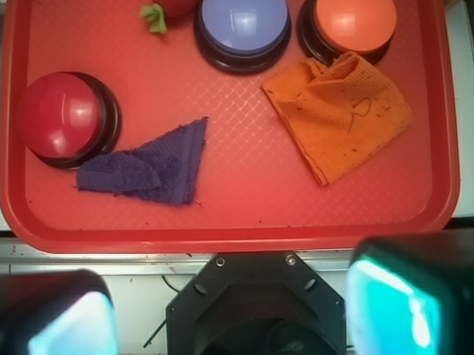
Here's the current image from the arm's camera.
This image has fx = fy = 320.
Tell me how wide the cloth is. Roughly 0.09 metres
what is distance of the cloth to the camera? Roughly 0.26 metres
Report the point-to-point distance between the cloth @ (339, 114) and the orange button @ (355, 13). Roughly 0.08 metres
